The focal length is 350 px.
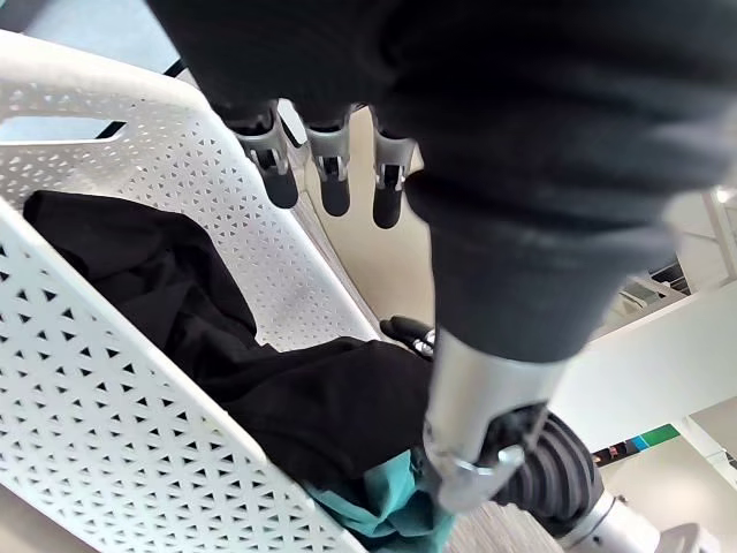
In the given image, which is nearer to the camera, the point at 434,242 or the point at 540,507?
the point at 434,242

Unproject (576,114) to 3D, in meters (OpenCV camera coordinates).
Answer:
(0.024, -0.021, 0.043)

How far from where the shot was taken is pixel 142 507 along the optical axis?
0.481 feet

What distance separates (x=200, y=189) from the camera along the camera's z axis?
310mm

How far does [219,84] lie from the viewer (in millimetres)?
71

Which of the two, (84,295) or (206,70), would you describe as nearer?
(206,70)

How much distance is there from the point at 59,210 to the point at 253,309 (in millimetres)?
166

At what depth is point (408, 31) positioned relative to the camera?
48mm

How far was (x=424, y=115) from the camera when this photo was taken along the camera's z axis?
0.053m

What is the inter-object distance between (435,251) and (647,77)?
3.7 centimetres

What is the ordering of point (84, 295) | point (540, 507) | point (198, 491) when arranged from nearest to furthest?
1. point (84, 295)
2. point (198, 491)
3. point (540, 507)

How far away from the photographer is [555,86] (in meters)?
0.042

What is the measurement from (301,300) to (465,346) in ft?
1.001

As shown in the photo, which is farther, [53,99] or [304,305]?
[304,305]

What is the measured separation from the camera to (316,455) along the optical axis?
15.1 cm

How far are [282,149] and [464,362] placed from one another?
0.104 meters

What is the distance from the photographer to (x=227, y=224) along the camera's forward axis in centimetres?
32.1

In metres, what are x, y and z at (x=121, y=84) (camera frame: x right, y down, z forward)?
(-0.148, -0.116, 0.200)

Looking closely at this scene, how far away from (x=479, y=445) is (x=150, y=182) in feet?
1.117

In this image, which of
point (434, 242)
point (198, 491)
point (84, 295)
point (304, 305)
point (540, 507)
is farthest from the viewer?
point (304, 305)

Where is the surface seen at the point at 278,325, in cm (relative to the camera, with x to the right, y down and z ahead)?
(-10.5, 4.2, 36.4)

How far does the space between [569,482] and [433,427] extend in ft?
0.512

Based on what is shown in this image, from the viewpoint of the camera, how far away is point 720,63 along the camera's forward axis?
4.2 centimetres
